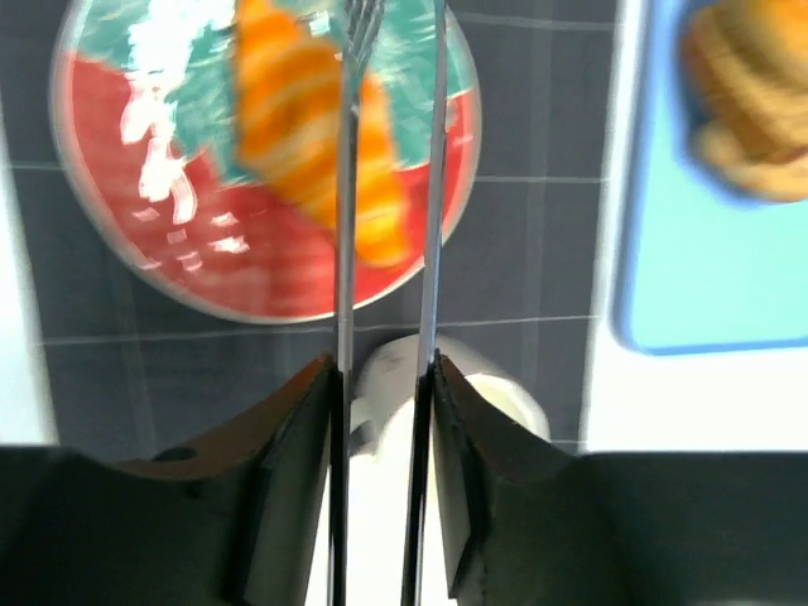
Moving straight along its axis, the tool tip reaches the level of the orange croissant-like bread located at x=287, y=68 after 187 mm.
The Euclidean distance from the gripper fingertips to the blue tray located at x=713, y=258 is 339 mm.
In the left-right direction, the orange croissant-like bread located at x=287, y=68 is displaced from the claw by 58 mm to the left.
